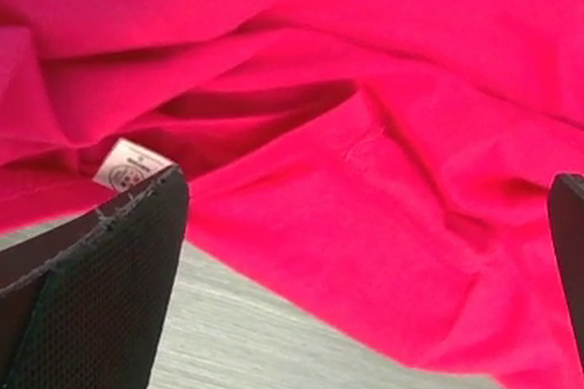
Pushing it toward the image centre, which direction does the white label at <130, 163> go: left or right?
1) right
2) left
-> 1
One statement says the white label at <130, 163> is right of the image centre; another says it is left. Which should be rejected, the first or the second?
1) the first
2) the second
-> 1
